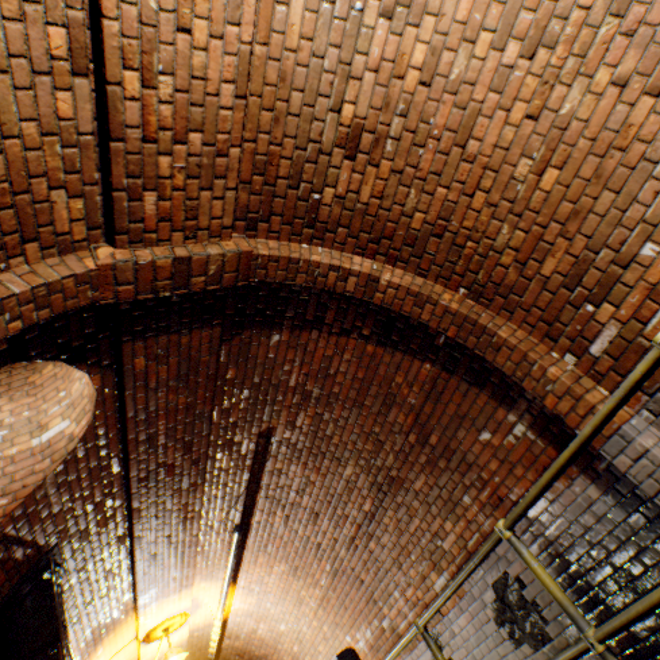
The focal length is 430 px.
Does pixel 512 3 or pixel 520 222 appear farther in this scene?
pixel 520 222

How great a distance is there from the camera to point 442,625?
510 centimetres

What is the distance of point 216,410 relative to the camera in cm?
480

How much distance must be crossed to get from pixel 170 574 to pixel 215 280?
205 inches

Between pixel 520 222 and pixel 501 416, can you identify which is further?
pixel 501 416

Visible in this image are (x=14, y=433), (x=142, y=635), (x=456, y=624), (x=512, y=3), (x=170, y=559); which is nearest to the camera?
(x=512, y=3)

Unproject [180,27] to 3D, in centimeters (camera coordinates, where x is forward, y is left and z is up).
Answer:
(224, 82, 166)

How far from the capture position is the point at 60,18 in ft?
6.68

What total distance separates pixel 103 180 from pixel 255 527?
547 centimetres

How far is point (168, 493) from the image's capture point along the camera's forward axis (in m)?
5.18

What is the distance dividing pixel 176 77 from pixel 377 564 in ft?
19.2

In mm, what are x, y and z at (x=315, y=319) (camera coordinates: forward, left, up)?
(4136, 138, 118)

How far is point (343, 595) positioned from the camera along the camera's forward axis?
6.77 m

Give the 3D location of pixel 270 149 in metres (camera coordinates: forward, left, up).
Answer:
(3.04, 0.43, 1.32)

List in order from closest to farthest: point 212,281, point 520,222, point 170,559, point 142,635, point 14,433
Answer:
point 520,222, point 212,281, point 14,433, point 170,559, point 142,635

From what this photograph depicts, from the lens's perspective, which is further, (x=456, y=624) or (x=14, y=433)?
(x=456, y=624)

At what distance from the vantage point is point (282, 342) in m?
4.32

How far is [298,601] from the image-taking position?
7.69 metres

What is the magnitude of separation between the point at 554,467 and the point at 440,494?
2.92m

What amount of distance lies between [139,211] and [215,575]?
6.73 metres

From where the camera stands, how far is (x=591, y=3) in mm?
2267

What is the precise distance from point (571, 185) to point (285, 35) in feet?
6.86

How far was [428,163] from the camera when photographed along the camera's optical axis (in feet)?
10.1
